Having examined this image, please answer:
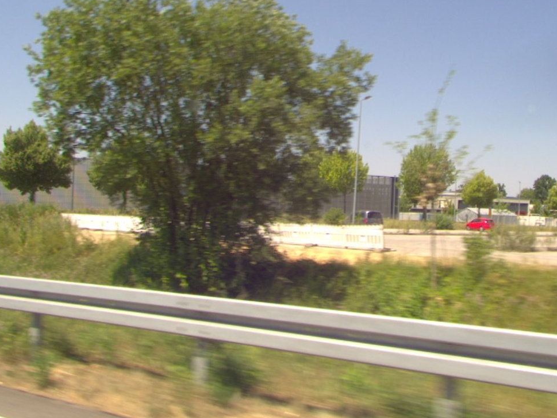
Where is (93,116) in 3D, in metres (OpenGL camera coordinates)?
(-4.78, 2.31, -15.04)

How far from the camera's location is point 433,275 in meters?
12.7

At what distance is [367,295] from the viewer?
1246 centimetres

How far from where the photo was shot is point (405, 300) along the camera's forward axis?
39.2ft

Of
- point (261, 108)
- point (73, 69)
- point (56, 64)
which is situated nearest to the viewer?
point (261, 108)

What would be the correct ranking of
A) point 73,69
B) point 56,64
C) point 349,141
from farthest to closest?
point 56,64
point 349,141
point 73,69

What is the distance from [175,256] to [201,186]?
1758 mm

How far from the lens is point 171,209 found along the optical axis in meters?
14.4

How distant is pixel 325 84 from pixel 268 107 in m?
2.35

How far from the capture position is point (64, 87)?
12844 millimetres

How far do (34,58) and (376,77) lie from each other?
8739 millimetres

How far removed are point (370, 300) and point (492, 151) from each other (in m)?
4.18

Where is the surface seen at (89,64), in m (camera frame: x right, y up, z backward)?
(-4.14, 3.06, -12.72)

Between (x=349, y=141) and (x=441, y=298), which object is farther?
(x=349, y=141)

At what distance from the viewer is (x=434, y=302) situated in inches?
471

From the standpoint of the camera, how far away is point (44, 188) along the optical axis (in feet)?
231

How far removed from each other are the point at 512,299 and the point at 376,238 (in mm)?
15281

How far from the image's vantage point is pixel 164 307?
14.2 m

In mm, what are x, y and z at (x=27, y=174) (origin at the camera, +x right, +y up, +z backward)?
(-29008, 3900, -67809)

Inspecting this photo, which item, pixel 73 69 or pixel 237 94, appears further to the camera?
pixel 237 94

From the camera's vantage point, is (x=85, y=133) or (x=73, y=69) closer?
(x=73, y=69)

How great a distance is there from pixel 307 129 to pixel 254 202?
3.20 meters

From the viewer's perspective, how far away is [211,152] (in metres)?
13.5
